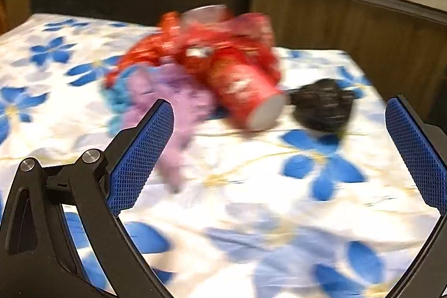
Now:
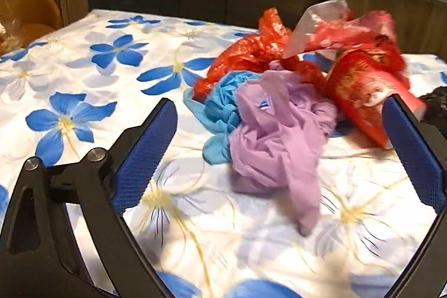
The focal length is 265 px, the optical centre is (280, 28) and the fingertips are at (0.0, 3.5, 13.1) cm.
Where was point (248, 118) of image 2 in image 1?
[135, 101]
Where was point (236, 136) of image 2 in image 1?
[128, 116]
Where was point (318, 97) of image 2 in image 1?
[198, 86]
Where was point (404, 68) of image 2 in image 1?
[276, 62]
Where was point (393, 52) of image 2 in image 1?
[267, 48]
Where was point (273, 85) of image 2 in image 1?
[161, 76]
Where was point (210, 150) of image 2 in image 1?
[112, 126]
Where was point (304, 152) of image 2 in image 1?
[178, 128]
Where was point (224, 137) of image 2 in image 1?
[122, 116]
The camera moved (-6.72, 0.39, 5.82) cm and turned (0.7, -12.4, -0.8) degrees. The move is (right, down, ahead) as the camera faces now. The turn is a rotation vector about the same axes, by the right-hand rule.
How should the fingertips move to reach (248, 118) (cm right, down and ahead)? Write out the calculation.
Same point in image 1: (135, 101)
Lens distortion: too large to triangulate
Depth ~ 18.2 cm
Right of the camera ~ -2.3 cm
Down from the camera ~ 6.5 cm
Offset = (right, down, depth) - fingertips = (-2.3, 6.5, 18.2) - (0.0, 3.5, 13.1) = (-2.3, 3.0, 5.1) cm
Between the fingers? no
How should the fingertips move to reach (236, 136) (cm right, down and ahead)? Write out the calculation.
Same point in image 1: (128, 116)
Lens distortion: too large to triangulate
Depth ~ 17.6 cm
Right of the camera ~ -3.1 cm
Down from the camera ~ 7.7 cm
Offset = (right, down, depth) - fingertips = (-3.1, 7.7, 17.6) - (0.0, 3.5, 13.1) = (-3.1, 4.2, 4.5) cm
Between the fingers? no
